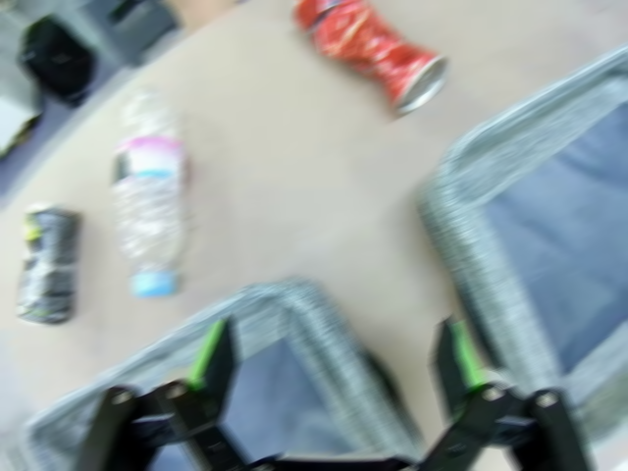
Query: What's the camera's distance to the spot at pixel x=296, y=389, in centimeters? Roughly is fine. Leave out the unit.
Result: 25
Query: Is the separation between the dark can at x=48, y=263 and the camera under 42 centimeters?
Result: Yes
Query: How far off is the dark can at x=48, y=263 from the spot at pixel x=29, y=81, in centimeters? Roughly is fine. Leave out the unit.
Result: 203
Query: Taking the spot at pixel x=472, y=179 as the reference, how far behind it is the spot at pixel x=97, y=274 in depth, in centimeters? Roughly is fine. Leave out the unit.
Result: 5
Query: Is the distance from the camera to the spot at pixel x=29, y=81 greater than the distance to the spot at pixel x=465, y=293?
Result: Yes
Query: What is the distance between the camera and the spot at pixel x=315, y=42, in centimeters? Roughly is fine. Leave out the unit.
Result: 28
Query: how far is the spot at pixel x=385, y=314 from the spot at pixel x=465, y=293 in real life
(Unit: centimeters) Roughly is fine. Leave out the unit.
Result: 6
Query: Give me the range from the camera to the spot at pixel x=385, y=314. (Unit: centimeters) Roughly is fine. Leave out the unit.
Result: 25
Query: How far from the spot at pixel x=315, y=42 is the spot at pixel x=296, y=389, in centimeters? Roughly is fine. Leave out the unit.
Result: 29
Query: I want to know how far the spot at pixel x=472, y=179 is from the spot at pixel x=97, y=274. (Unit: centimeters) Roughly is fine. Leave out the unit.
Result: 33
